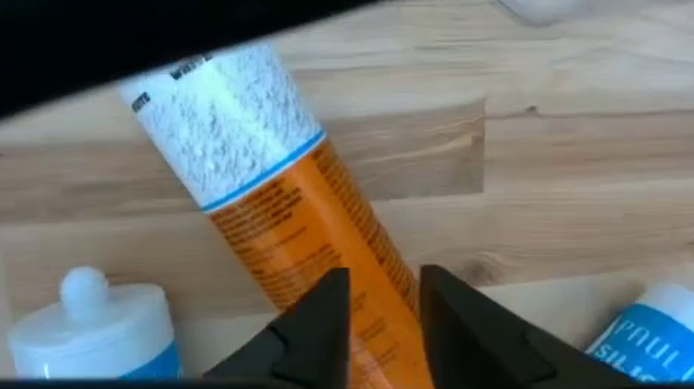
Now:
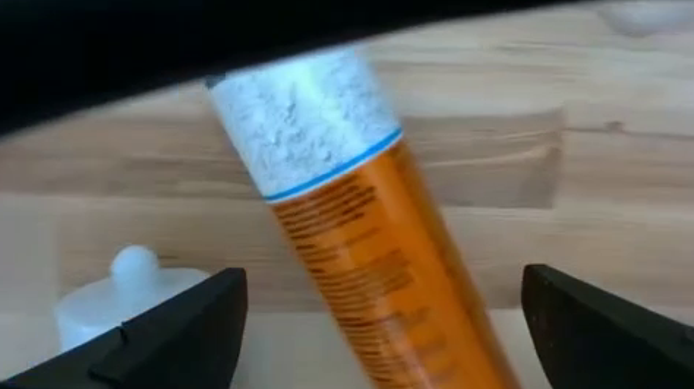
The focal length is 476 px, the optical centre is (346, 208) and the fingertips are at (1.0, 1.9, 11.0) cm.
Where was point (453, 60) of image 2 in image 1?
[373, 63]
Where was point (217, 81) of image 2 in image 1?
[142, 103]
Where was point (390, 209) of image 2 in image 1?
[316, 208]
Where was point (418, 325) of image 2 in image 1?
[356, 312]
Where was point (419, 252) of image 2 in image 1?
[349, 244]
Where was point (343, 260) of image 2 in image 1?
[279, 259]
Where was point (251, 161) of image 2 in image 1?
[183, 175]
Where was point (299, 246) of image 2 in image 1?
[238, 250]
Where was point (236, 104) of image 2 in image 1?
[161, 123]
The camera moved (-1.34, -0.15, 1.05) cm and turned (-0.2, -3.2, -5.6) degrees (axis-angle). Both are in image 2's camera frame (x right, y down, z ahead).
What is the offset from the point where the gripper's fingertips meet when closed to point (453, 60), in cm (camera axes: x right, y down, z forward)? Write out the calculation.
Match in image 1: (373, 63)
Lens distortion: small
Without the rotation = (373, 63) rotated by (0.2, 3.2, 5.6) degrees = (414, 65)
Disparity in x = 414 - 453 = -39 px
Pixels from centre = 414 - 346 = 68 px
Depth = (focal length * move right - pixels from centre * move ahead) / disparity = (476 * (-1.34) - 68 * 1.05) / (-39) = (-637.84 - 71.4) / (-39) = -709.24 / (-39) = 18.2 cm
Right of the camera = (x - centre x) * depth / focal length = (453 - 346) * 18.2 / 476 = 4.1 cm
Down from the camera = (y - centre y) * depth / focal length = (60 - 208) * 18.2 / 476 = -5.7 cm
Offset = (right, down, depth) - fingertips = (4.1, -5.7, 18.2) - (1.0, 1.9, 11.0) = (3.1, -7.6, 7.2) cm
Between the fingers? no
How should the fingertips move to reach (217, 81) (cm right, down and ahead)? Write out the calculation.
Match in image 1: (142, 103)
Lens distortion: small
Without the rotation = (142, 103) rotated by (0.2, 3.2, 5.6) degrees = (184, 86)
Disparity in x = 184 - 217 = -33 px
Pixels from centre = 184 - 346 = -162 px
Depth = (focal length * move right - pixels from centre * move ahead) / disparity = (476 * (-1.34) - (-162) * 1.05) / (-33) = (-637.84 - (-170.1)) / (-33) = -467.74 / (-33) = 14.2 cm
Right of the camera = (x - centre x) * depth / focal length = (217 - 346) * 14.2 / 476 = -3.8 cm
Down from the camera = (y - centre y) * depth / focal length = (81 - 208) * 14.2 / 476 = -3.8 cm
Offset = (right, down, depth) - fingertips = (-3.8, -3.8, 14.2) - (1.0, 1.9, 11.0) = (-4.8, -5.7, 3.2) cm
Between the fingers? no
